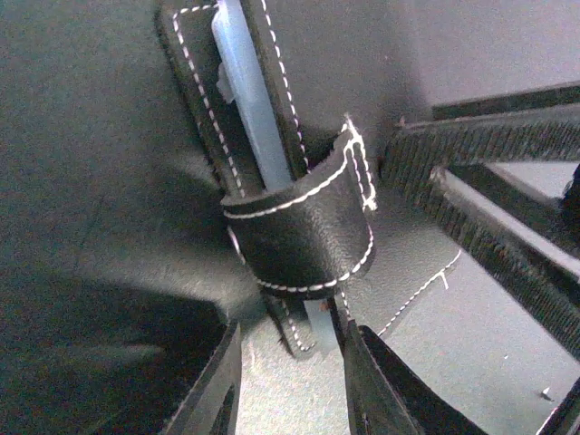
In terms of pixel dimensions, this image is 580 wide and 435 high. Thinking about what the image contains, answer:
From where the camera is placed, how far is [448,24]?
148 mm

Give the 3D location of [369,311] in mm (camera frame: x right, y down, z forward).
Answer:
(29, 33, 130)

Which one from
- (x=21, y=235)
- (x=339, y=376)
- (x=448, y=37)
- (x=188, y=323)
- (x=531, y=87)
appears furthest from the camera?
(x=531, y=87)

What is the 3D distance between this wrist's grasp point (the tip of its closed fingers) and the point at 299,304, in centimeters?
1.5

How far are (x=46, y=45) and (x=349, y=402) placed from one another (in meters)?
0.105

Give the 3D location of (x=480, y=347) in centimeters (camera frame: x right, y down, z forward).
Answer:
(10.5, 7.0, 19.4)

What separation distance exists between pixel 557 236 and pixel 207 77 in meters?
0.133

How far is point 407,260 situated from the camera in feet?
0.464

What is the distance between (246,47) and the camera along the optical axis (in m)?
0.088

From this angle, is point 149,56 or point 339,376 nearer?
point 149,56

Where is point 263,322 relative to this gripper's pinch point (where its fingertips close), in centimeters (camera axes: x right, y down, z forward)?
(-0.9, -0.4, 0.7)

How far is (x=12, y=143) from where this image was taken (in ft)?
0.216

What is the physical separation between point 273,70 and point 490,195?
9.8cm

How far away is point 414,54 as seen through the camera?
0.135 metres

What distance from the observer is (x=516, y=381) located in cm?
23.1

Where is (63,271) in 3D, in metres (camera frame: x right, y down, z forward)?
(-0.047, 0.010, 0.072)

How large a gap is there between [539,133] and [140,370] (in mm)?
107

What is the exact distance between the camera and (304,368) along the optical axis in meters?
0.114

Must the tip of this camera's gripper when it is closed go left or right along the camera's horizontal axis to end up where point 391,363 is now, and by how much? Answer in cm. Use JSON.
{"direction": "right", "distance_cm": 1.9}

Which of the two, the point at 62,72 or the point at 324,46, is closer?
the point at 62,72

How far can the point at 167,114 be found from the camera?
8.2 cm

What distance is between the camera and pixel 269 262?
0.084 meters

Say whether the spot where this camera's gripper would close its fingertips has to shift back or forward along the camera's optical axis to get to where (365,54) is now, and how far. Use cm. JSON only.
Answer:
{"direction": "forward", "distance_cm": 2.2}

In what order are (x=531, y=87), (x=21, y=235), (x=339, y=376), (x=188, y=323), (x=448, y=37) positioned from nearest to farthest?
(x=21, y=235), (x=188, y=323), (x=339, y=376), (x=448, y=37), (x=531, y=87)

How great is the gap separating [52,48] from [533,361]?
312 mm

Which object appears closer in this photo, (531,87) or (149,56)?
(149,56)

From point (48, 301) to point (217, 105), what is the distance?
0.057m
